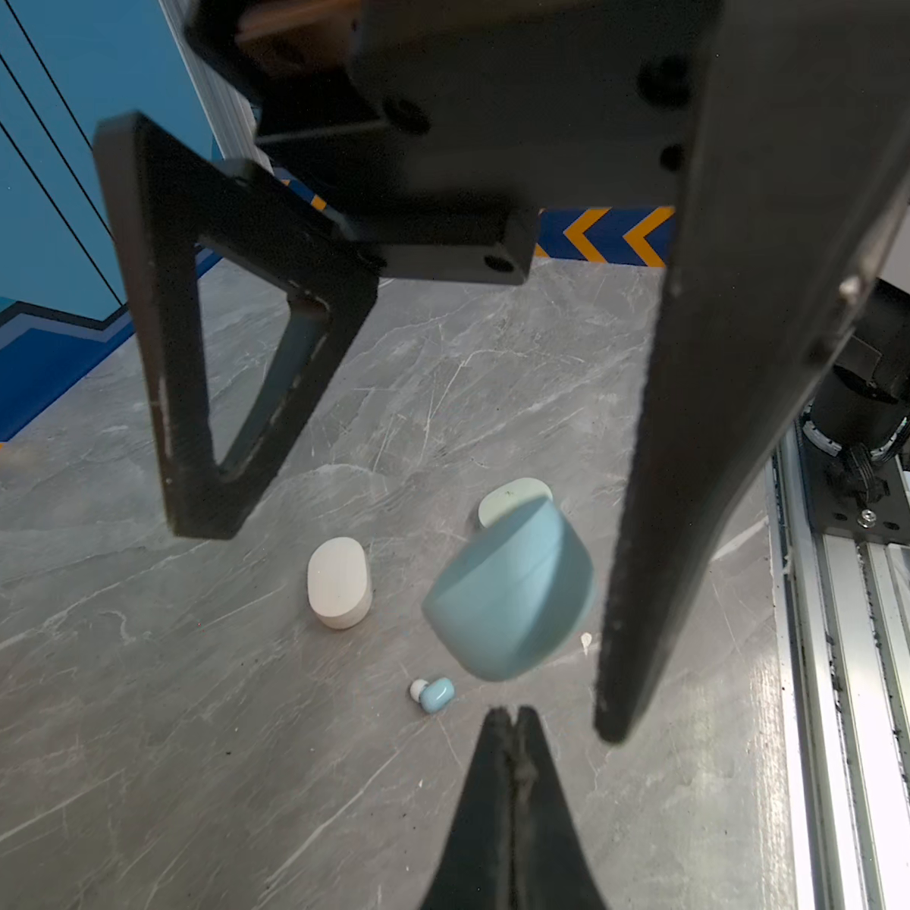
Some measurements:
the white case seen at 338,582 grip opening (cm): 4
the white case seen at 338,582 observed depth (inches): 14
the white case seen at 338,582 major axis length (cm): 6
